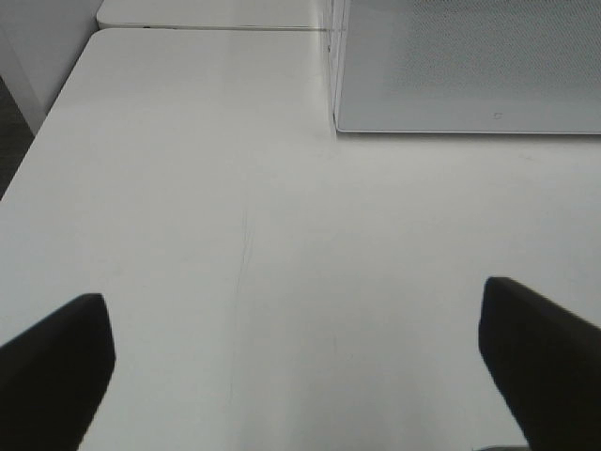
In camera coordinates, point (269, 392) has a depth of 0.345 m.
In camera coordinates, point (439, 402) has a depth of 0.343 m.
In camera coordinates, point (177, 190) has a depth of 0.486 m.
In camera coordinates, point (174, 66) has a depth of 0.649 m.
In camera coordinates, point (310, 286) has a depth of 0.409 m.
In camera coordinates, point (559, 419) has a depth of 0.091 m.
